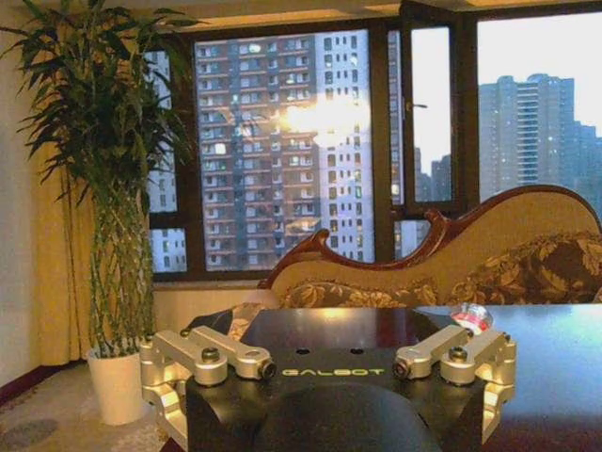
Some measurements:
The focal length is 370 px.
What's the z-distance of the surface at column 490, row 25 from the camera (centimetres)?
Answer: Approximately 229 centimetres
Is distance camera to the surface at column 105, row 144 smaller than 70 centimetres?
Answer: No
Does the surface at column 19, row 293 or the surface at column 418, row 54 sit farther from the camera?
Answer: The surface at column 418, row 54
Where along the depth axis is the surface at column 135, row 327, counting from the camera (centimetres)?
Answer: Approximately 170 centimetres
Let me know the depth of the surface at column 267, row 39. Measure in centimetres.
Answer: Approximately 233 centimetres
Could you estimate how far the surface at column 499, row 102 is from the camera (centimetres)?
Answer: Approximately 232 centimetres
